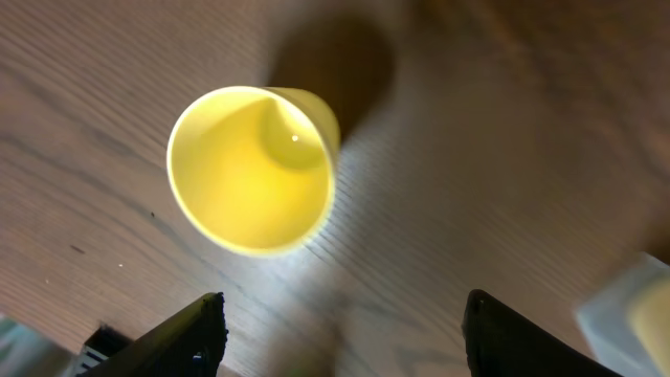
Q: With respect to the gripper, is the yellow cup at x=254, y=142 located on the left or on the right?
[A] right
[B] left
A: B
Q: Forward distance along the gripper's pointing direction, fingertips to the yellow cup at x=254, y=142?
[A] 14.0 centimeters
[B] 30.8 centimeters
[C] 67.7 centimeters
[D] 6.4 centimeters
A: A
